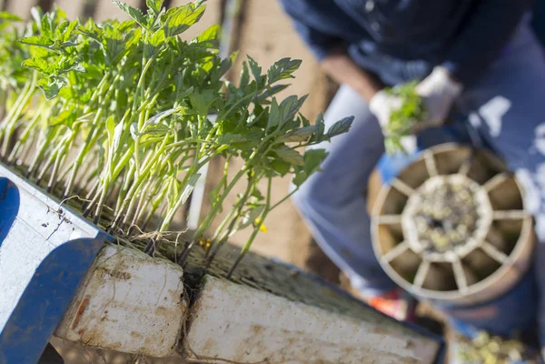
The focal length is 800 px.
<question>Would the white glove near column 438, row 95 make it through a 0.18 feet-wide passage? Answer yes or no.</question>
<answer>No</answer>
